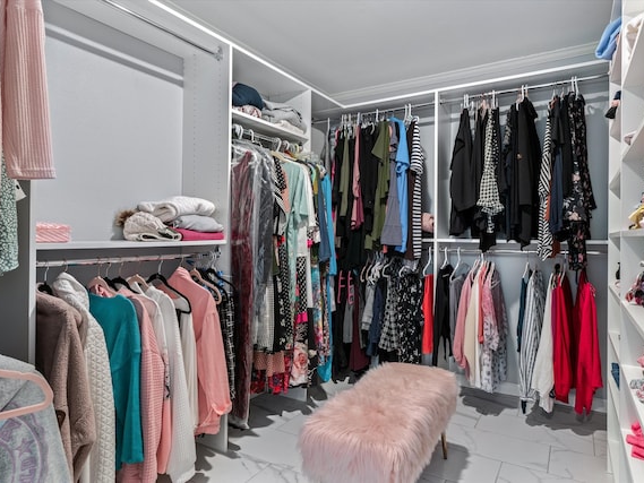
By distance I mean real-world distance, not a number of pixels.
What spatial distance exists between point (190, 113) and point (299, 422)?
6.67ft

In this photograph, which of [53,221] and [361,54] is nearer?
[53,221]

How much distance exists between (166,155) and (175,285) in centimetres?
81

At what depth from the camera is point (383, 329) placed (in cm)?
322

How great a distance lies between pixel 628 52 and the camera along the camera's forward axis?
1.73m

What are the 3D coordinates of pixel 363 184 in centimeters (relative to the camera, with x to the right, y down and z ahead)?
(31, -42, 323)

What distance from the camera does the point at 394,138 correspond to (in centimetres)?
310

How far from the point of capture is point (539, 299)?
2.80 metres

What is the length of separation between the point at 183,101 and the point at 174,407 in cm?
173

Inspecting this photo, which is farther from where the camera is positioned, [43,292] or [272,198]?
[272,198]

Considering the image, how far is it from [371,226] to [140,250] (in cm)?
159

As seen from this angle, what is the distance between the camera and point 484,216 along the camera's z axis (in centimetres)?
293

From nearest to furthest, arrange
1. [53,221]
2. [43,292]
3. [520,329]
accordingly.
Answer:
[43,292], [53,221], [520,329]

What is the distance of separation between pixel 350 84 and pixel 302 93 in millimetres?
683

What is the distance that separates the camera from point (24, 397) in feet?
3.56

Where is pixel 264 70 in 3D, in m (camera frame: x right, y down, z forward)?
(-0.36, -1.08, 2.74)

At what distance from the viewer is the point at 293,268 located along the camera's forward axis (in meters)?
2.63

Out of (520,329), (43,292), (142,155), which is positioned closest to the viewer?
(43,292)

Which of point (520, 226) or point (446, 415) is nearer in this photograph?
point (446, 415)

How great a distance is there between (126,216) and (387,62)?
213cm

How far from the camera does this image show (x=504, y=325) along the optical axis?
3006 millimetres

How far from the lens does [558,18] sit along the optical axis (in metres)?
2.53

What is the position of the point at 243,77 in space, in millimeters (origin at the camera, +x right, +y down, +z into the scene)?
(-514, -1081, 2873)
